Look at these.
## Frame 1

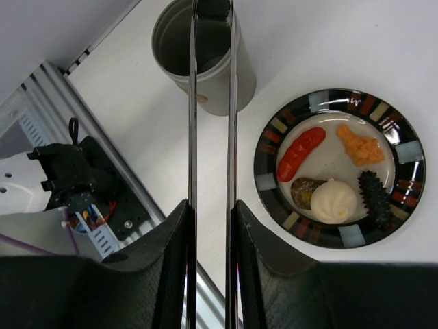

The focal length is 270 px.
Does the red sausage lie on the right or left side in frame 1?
right
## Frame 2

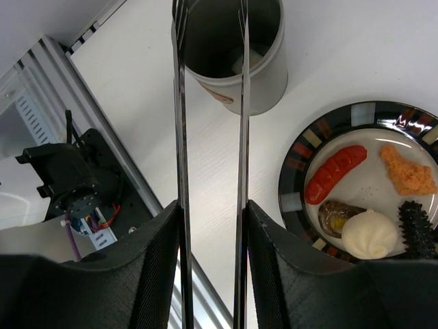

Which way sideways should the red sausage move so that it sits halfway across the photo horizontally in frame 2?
left
